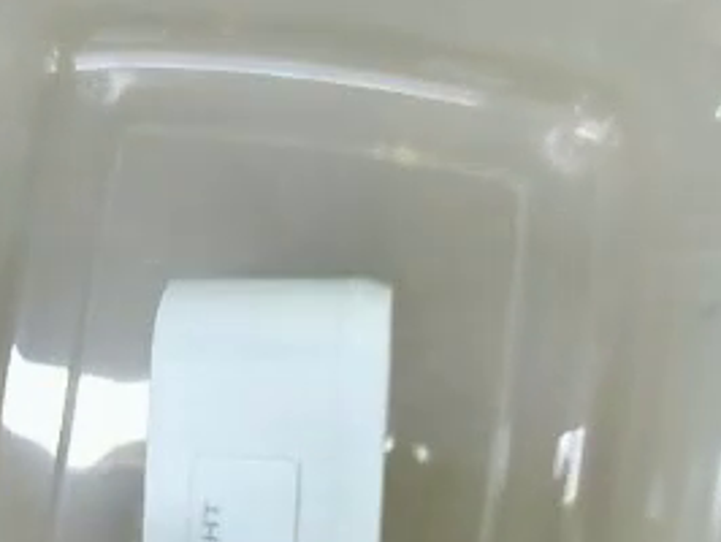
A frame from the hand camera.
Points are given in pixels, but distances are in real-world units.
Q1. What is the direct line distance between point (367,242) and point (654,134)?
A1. 8.5 cm

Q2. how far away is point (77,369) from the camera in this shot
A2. 26.0 cm

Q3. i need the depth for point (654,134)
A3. 26.2 cm

